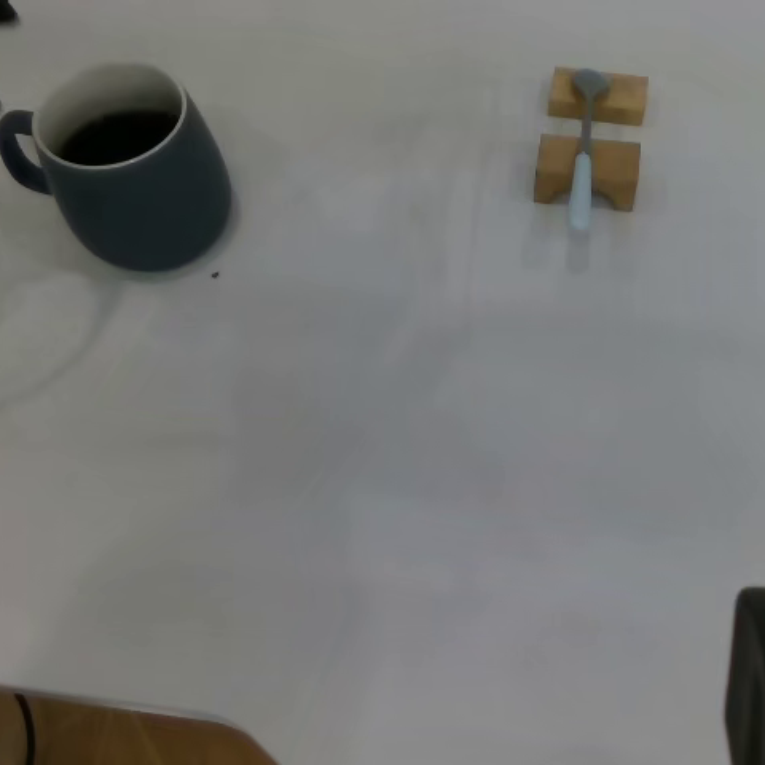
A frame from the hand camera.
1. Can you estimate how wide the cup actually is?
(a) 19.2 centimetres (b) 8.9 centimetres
b
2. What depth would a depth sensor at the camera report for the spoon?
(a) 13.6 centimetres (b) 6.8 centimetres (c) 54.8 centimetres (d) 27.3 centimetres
c
